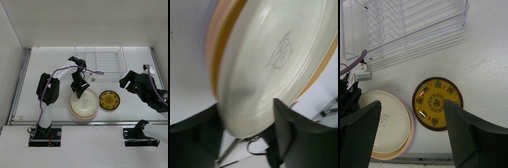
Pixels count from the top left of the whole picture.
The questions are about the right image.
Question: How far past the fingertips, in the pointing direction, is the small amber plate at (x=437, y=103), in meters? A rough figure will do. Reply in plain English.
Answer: Along the gripper's pointing direction, the small amber plate at (x=437, y=103) lies ahead of the fingertips by 0.13 meters.

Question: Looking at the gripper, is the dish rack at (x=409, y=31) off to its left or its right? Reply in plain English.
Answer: Measured against the claw, the dish rack at (x=409, y=31) lies left.

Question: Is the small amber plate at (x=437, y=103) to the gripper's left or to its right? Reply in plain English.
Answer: In this image, the small amber plate at (x=437, y=103) sits on the gripper's right.

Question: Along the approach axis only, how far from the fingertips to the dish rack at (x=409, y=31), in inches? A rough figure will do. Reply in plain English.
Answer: Only counting the approach direction, the dish rack at (x=409, y=31) is forward of the fingertip plane by 15 inches.

